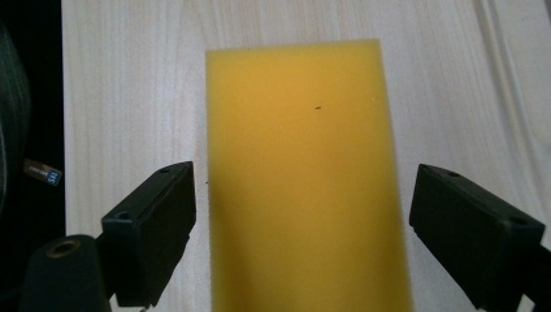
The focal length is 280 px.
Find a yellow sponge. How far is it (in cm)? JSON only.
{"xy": [308, 255], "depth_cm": 9.9}
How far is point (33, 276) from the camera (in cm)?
5.2
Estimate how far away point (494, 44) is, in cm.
14.3
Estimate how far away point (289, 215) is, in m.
0.101
